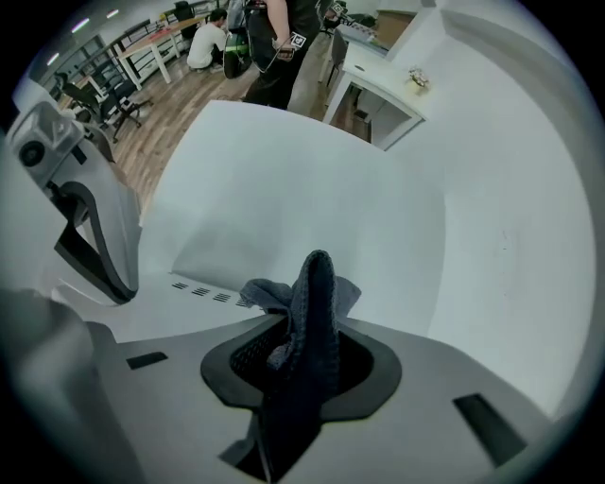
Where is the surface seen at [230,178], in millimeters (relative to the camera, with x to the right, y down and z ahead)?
(-175, -155, 298)

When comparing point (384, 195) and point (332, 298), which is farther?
point (384, 195)

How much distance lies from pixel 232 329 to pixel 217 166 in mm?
365

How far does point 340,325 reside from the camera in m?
0.079

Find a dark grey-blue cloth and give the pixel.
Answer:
(311, 303)

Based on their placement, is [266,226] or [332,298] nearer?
[332,298]

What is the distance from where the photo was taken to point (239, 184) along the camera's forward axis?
0.301 meters

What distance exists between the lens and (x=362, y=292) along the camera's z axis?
0.357 metres

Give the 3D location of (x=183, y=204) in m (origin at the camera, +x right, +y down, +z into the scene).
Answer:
(-0.283, -0.093, 0.272)

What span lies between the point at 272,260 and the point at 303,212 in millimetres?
132

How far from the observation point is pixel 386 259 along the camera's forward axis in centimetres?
37.7

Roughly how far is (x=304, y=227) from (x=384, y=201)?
0.853 ft

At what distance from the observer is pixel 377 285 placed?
0.368 meters

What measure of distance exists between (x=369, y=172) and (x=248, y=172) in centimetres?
33.9

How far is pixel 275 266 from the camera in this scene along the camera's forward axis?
0.310 meters

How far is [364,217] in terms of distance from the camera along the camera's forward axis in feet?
1.204

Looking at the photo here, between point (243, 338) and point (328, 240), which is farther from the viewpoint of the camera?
point (328, 240)

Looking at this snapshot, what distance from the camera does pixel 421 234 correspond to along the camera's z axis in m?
0.415
